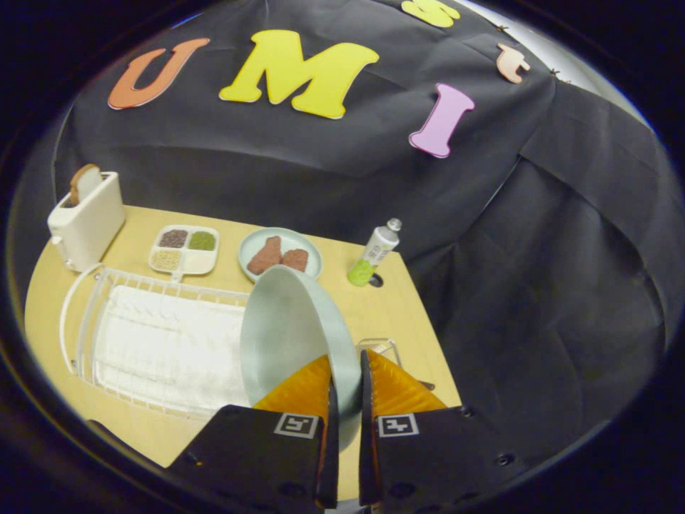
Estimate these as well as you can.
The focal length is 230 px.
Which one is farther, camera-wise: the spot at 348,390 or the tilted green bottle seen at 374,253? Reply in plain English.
the tilted green bottle seen at 374,253

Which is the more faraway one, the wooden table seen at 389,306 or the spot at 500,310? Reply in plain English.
The farther one is the spot at 500,310.

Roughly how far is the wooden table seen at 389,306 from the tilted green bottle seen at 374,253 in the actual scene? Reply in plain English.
The distance is about 173 mm.

